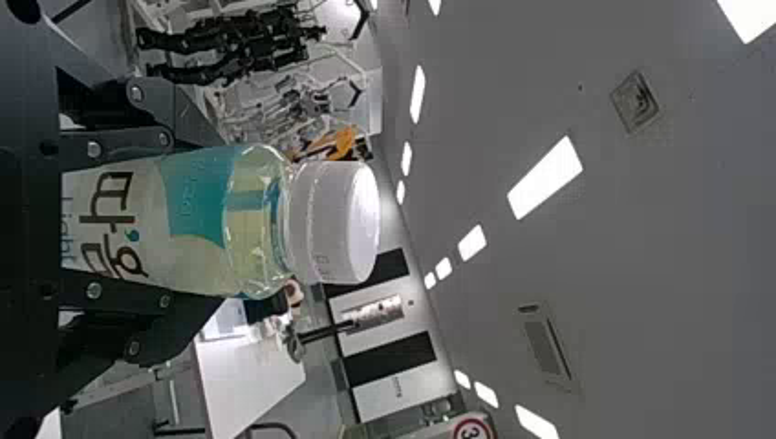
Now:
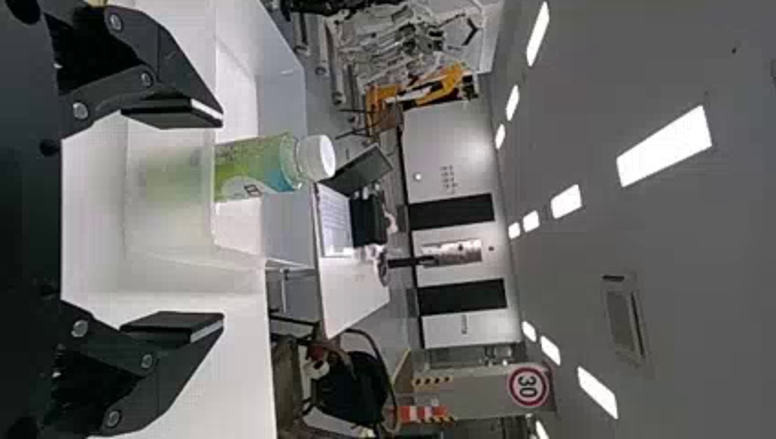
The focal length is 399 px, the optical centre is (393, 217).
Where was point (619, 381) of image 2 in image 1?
[556, 410]
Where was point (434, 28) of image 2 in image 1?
[318, 92]
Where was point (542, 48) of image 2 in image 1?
[424, 106]
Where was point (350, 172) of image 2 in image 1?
hidden
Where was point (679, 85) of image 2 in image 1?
[545, 121]
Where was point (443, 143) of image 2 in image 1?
hidden
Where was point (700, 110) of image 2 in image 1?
[566, 140]
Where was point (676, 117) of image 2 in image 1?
[549, 149]
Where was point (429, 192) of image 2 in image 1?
hidden
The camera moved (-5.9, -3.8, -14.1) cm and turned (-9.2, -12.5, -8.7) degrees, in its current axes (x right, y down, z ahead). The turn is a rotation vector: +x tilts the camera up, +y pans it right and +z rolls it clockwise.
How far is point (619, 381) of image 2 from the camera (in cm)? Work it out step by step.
In image 1: (556, 410)
Lens distortion: small
Without the rotation = (556, 410) rotated by (9.2, 12.5, 8.7) degrees = (623, 382)
Shift in x = 623 − 619 = 4 px, too small to triangulate
Estimated depth ≈ 387.5 cm
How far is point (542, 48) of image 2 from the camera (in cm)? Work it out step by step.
In image 1: (424, 106)
Lens distortion: small
Without the rotation = (424, 106) rotated by (9.2, 12.5, 8.7) degrees = (543, 40)
Shift in y = 40 − 48 = -8 px, too small to triangulate
Estimated depth ≈ 495.5 cm
